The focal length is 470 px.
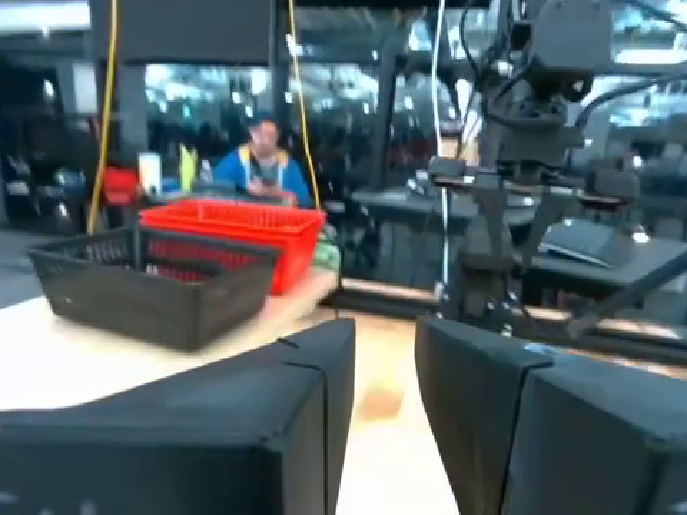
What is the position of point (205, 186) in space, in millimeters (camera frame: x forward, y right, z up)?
(2305, -687, 352)

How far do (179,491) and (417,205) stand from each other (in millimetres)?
1203

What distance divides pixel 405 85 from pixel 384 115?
20.7 centimetres

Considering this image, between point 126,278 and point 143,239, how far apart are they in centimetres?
14.6

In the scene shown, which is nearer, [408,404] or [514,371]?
[514,371]

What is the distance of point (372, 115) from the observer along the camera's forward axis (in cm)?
298.3

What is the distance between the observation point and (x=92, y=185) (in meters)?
2.264

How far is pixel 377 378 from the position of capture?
61.0 cm

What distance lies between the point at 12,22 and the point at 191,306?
12.014ft

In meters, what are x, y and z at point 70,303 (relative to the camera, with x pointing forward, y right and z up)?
(0.320, -0.190, -0.032)

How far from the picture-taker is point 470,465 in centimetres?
7.2

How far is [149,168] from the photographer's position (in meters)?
2.337

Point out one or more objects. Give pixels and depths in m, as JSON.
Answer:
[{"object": "person", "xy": [265, 159], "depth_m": 2.740}, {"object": "red basket", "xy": [241, 236], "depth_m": 0.414}, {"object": "black basket", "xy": [155, 279], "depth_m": 0.282}]

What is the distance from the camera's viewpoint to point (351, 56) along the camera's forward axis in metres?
2.960

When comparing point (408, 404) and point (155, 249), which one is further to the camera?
point (408, 404)

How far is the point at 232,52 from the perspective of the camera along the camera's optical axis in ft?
9.346

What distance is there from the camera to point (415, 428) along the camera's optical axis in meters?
0.503
